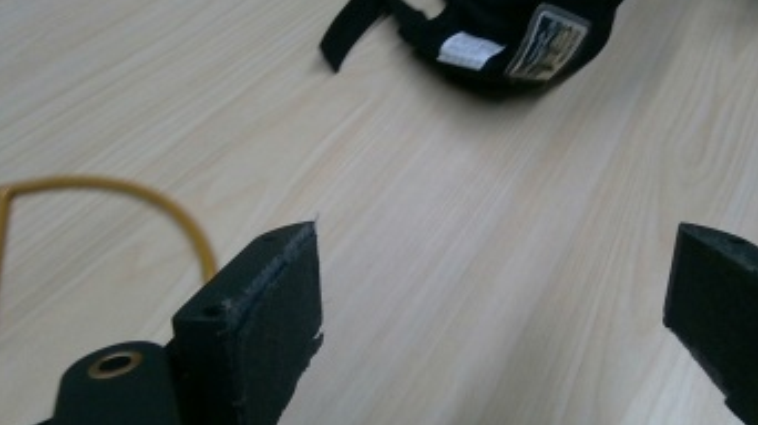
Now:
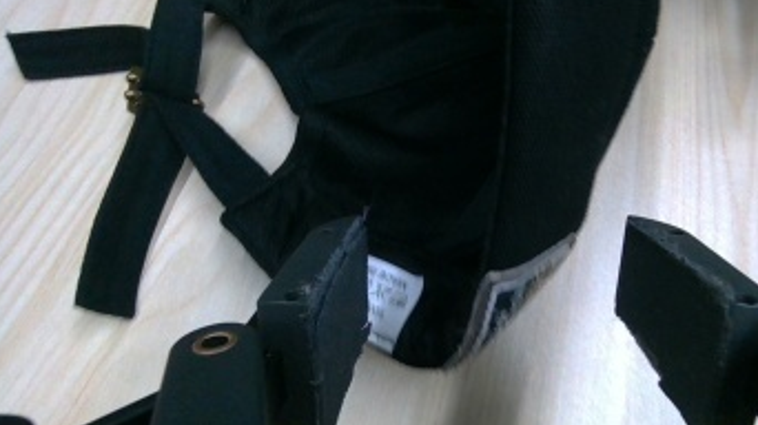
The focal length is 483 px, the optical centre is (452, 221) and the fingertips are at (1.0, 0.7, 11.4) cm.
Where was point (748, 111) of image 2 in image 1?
[743, 54]
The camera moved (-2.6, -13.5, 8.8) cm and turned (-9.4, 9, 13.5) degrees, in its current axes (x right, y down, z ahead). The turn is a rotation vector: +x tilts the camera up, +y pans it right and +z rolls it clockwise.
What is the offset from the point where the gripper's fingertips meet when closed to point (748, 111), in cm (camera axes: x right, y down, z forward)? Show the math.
In image 1: (743, 54)
Lens distortion: small
With the camera's turn undone = (743, 54) rotated by (9.4, -9, -13.5) degrees = (612, -81)
Shift in y = -81 - 111 = -192 px
Pixels from centre = -81 - 221 = -302 px
Depth = (focal length * move down - pixels from centre * move ahead) / shift = (483 * (-13.5) - (-302) * 8.8) / (-192) = (-6520.5 - (-2657.6)) / (-192) = -3862.9 / (-192) = 20.1 cm
Right of the camera = (x - centre x) * depth / focal length = (748 - 452) * 20.1 / 483 = 12.3 cm
Down from the camera = (y - centre y) * depth / focal length = (111 - 221) * 20.1 / 483 = -4.6 cm
From the fingertips = (right, down, depth) - fingertips = (12.3, -4.6, 20.1) - (1.0, 0.7, 11.4) = (11.3, -5.3, 8.7) cm
Between the fingers? no
